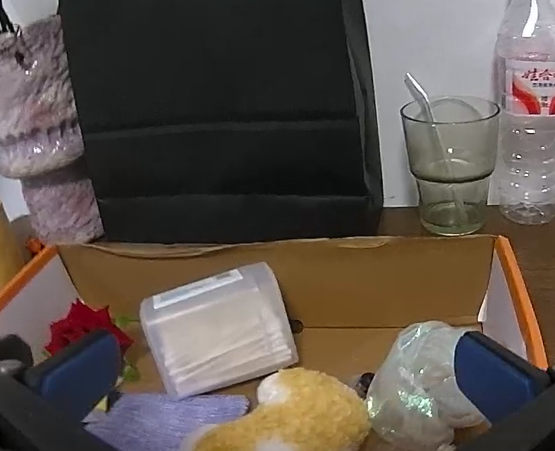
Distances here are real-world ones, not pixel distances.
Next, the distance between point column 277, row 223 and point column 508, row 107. ~21.8cm
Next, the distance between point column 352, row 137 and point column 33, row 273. ~25.8cm
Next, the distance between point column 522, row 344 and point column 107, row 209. ~38.1cm
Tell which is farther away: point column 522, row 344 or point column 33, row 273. I'd go with point column 33, row 273.
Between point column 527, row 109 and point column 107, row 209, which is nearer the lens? Should be point column 527, row 109.
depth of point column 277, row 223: Around 42.6cm.
